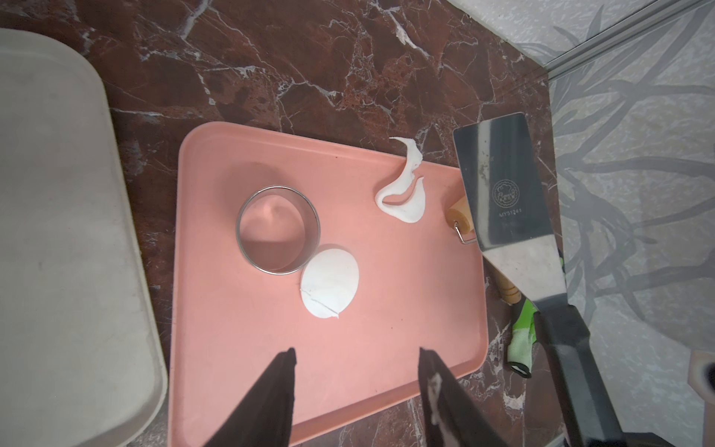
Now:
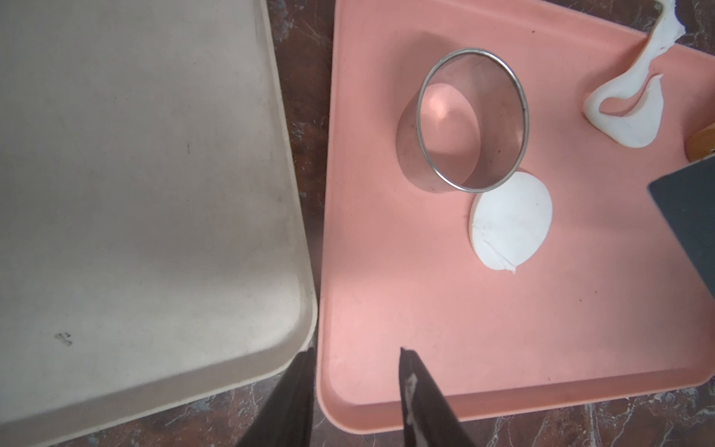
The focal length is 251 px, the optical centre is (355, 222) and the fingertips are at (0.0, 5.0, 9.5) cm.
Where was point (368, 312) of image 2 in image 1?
[218, 371]
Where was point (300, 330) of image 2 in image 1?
[153, 400]
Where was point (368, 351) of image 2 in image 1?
[220, 404]
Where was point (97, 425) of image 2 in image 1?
out of view
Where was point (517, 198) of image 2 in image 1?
[333, 266]
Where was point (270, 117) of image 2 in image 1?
[124, 233]
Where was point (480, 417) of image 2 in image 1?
[325, 432]
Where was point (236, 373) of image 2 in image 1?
out of view
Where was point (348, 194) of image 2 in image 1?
[197, 282]
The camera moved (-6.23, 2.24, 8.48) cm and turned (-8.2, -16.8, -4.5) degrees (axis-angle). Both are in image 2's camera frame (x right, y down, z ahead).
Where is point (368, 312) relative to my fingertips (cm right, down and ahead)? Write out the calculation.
In image 1: (218, 371)
Lens distortion: small
Without the rotation = (218, 371) rotated by (8.2, 16.8, 4.5) degrees = (300, 307)
Shift in x = 300 − 368 = -68 px
Pixels from centre = 300 − 355 = -55 px
Depth = (focal length × move right − pixels from centre × move ahead) / shift = (251 × (-6.23) − (-55) × 8.48) / (-68) = (-1563.73 − (-466.4)) / (-68) = -1097.33 / (-68) = 16.1 cm
Right of the camera ≈ 0.8 cm
Down from the camera ≈ 5.3 cm
From the fingertips = (right, down, depth) − fingertips = (0.8, 5.3, 16.1) − (0.0, 5.0, 9.5) = (0.8, 0.3, 6.6) cm
Would closing now pinch that exact spot? no
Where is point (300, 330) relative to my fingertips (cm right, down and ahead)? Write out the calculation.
In image 1: (153, 400)
Lens distortion: small
Without the rotation = (153, 400) rotated by (8.2, 16.8, 4.5) degrees = (254, 318)
Shift in x = 254 − 300 = -46 px
Pixels from centre = 254 − 355 = -101 px
Depth = (focal length × move right − pixels from centre × move ahead) / shift = (251 × (-6.23) − (-101) × 8.48) / (-46) = (-1563.73 − (-856.48)) / (-46) = -707.25 / (-46) = 15.4 cm
Right of the camera ≈ -3.4 cm
Down from the camera ≈ 6.1 cm
From the fingertips = (right, down, depth) − fingertips = (-3.4, 6.1, 15.4) − (0.0, 5.0, 9.5) = (-3.4, 1.1, 5.9) cm
Would closing now pinch that exact spot? no
